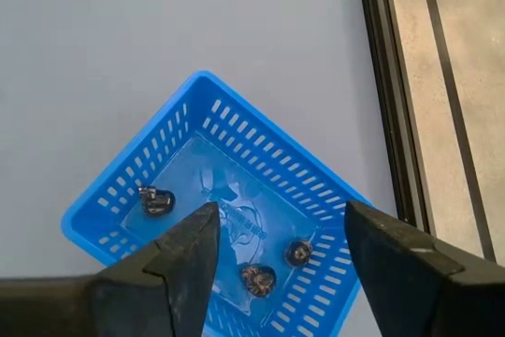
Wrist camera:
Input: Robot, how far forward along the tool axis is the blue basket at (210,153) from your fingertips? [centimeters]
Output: 11.7 cm
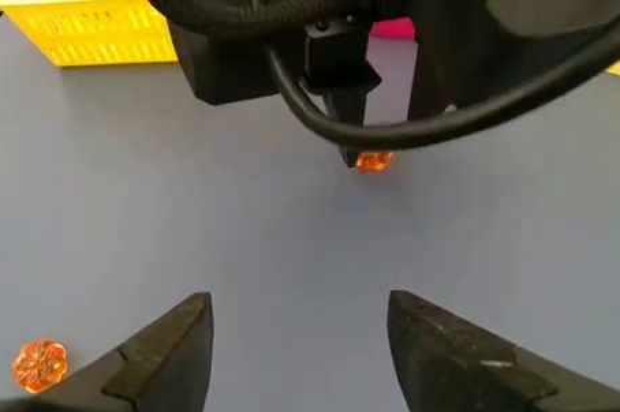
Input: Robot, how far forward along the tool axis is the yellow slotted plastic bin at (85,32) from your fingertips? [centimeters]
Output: 20.5 cm
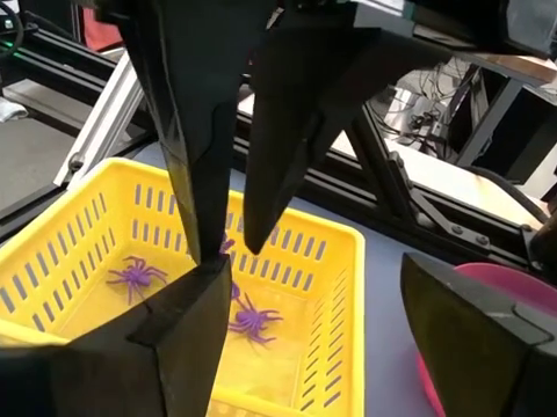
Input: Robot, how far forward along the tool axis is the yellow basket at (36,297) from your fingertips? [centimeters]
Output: 4.9 cm
